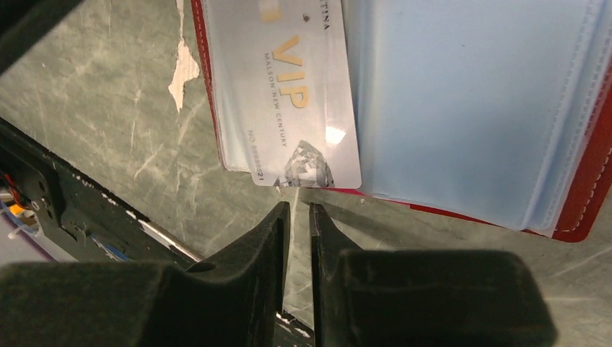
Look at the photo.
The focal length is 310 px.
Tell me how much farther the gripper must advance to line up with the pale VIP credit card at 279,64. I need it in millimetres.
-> 28 mm.
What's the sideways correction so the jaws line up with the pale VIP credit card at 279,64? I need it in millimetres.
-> 7 mm left.
